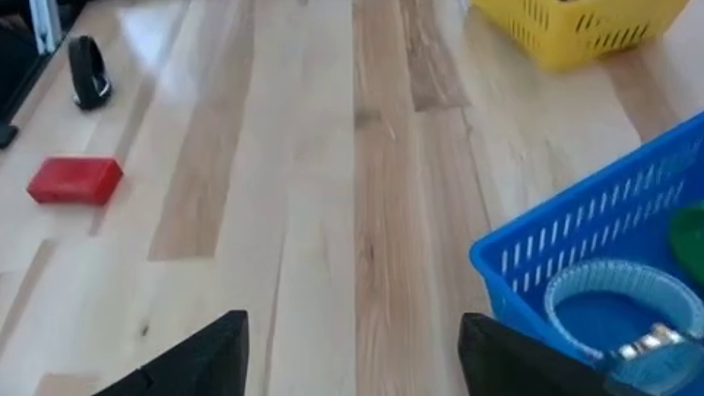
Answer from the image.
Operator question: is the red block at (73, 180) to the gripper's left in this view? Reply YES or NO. YES
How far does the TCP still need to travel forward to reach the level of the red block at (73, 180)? 244 millimetres
